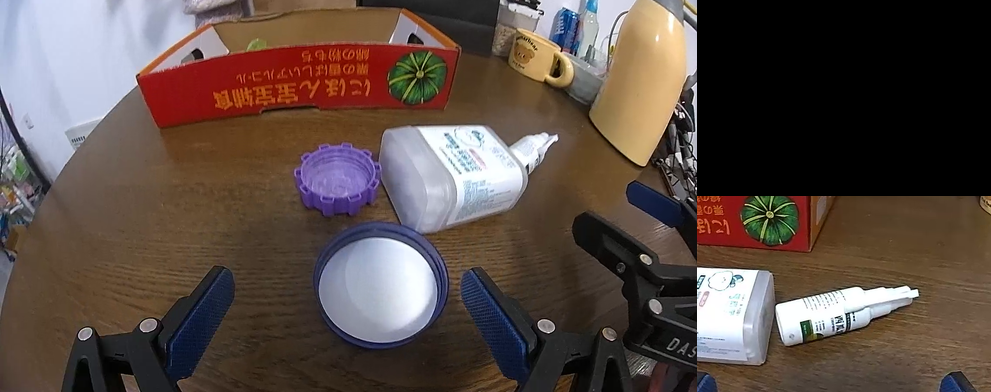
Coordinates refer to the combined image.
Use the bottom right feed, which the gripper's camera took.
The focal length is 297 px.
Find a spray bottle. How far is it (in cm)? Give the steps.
Location: (834, 315)
Opposite edges: (842, 289), (852, 329)
Span in the image = √((852 - 842)² + (329 - 289)²) = 41 px
Physical span ≈ 2.7 cm
Distance from the camera = focal length · physical span / span in the image = 297 · 2.7 / 41 = 19.6 cm
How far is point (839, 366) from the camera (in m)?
0.18
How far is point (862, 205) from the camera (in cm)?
37.2
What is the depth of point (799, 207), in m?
0.25
